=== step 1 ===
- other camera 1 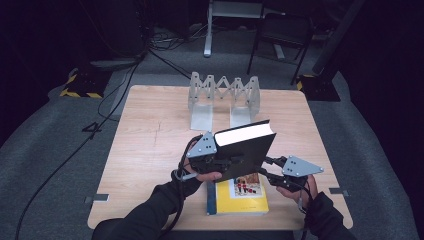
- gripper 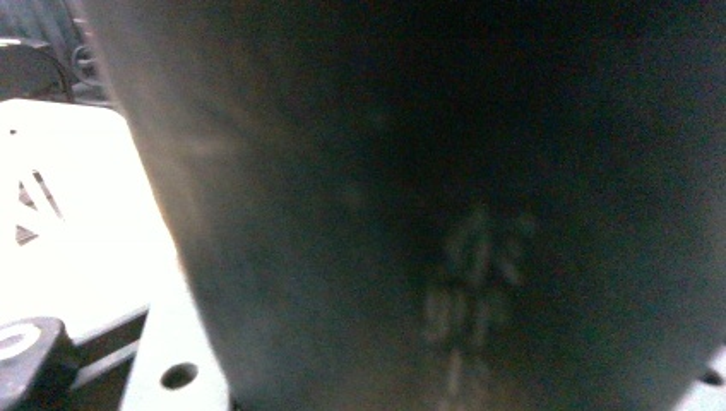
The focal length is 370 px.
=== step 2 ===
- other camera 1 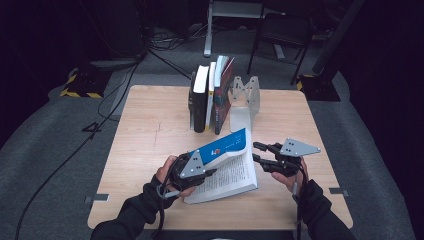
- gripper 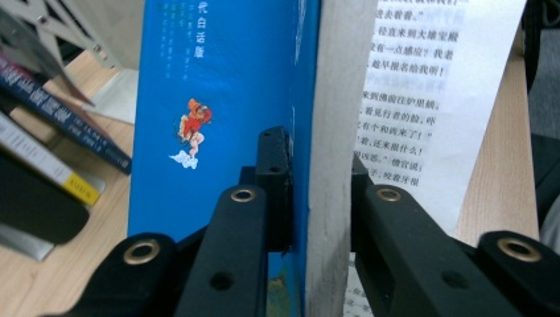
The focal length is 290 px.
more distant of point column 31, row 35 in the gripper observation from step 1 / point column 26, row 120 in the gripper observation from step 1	Point column 31, row 35 in the gripper observation from step 1
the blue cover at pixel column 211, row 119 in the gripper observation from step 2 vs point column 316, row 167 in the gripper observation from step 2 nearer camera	Point column 316, row 167 in the gripper observation from step 2
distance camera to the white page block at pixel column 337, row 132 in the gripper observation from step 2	6.4 cm
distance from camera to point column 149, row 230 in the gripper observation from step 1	30.9 cm
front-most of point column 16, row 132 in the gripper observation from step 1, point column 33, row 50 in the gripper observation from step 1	Point column 16, row 132 in the gripper observation from step 1
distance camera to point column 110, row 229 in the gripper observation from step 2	25.5 cm
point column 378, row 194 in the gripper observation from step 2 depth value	7.9 cm
